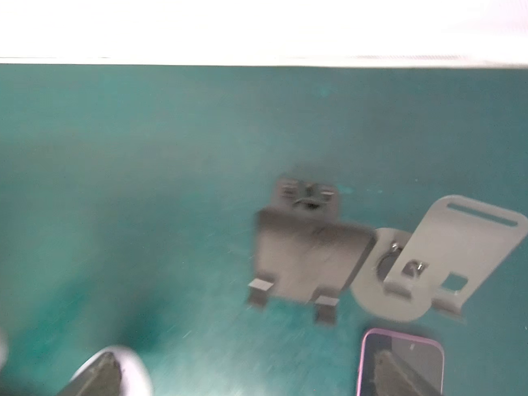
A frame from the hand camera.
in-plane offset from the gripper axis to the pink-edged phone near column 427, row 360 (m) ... right: 0.181 / down: 0.140
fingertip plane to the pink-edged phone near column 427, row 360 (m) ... 0.113
